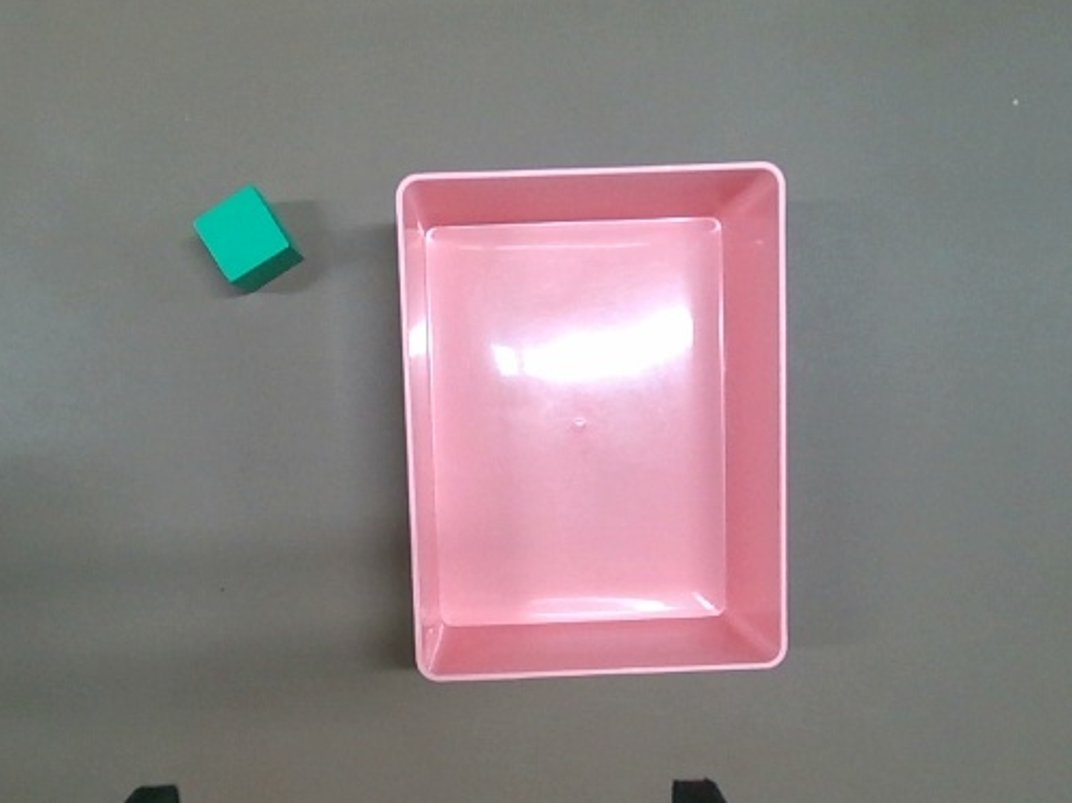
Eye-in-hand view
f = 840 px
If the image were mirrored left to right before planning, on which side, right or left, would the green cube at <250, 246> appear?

Right.

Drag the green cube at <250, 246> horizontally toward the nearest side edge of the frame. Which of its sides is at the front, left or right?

Left.

